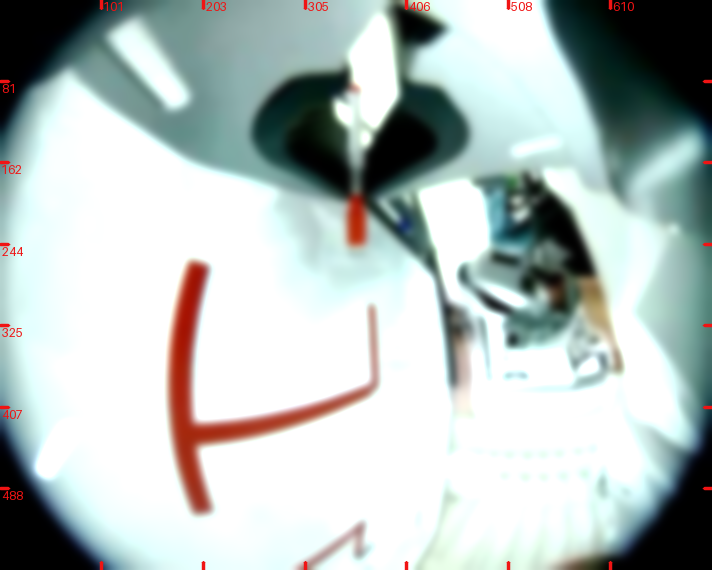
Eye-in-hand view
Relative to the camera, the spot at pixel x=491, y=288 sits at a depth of 5.4 inches.
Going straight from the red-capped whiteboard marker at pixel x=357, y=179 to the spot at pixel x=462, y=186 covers 51.8 inches.
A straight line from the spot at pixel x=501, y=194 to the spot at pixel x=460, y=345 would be 183.8 inches long.
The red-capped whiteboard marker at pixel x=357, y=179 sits 4.1 inches from the camera.
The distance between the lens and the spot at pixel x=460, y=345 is 168.2 inches.
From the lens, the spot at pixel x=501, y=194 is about 32.3 inches away.
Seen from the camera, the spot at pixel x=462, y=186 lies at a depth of 38.2 inches.
